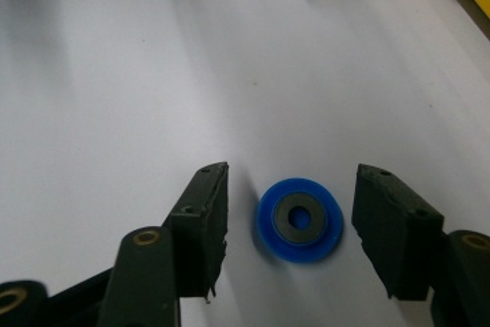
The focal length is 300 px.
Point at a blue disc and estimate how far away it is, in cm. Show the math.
Location: (300, 217)
Endpoints: (256, 220), (342, 220)
Size in pixels = 342 - 256 = 86 px
Real size ≈ 3.0 cm
Depth = focal length * real size / size in pixels = 300 * 3.0 / 86 = 10.5 cm
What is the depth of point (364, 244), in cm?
8.5
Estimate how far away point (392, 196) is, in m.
0.07
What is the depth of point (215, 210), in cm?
7.6
